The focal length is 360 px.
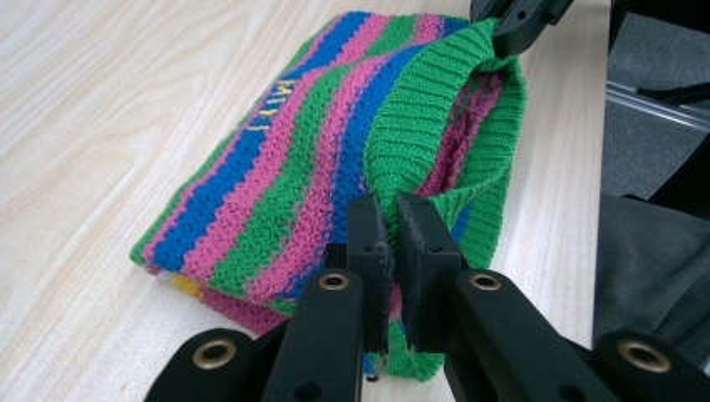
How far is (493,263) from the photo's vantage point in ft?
0.553

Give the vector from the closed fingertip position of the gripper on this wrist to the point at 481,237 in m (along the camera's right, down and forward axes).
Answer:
(0.042, 0.007, 0.036)

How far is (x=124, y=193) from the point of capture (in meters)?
0.174

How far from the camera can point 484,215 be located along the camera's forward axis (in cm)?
15.0

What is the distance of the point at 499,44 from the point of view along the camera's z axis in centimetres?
13.2

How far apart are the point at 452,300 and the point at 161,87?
0.207 metres

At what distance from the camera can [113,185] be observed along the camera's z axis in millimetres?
176

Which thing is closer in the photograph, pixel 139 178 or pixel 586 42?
pixel 139 178

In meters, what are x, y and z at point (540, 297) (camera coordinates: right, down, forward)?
(0.083, 0.043, 0.163)

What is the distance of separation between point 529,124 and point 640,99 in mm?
1383

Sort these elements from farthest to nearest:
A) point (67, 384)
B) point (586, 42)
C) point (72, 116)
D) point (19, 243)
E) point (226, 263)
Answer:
1. point (586, 42)
2. point (72, 116)
3. point (19, 243)
4. point (67, 384)
5. point (226, 263)

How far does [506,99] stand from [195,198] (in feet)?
0.412

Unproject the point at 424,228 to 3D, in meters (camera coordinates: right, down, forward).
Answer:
(0.016, 0.006, 0.083)

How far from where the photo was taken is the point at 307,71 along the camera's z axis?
0.168 m

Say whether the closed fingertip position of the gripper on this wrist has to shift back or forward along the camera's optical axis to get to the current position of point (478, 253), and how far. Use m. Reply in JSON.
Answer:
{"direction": "forward", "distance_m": 0.036}

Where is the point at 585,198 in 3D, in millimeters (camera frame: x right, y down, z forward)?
(121, -2, 190)

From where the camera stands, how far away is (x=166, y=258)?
115 mm

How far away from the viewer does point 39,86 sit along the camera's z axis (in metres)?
0.202

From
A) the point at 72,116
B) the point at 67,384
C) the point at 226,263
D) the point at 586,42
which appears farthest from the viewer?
the point at 586,42

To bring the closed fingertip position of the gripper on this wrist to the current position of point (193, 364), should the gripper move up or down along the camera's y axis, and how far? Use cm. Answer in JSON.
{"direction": "down", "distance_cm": 1.7}

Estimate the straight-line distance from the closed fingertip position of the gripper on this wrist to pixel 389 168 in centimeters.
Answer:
1.9

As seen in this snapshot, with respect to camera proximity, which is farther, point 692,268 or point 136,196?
point 692,268

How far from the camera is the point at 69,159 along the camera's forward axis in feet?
0.592

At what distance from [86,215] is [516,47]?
199 millimetres

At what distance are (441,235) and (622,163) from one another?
4.271 ft
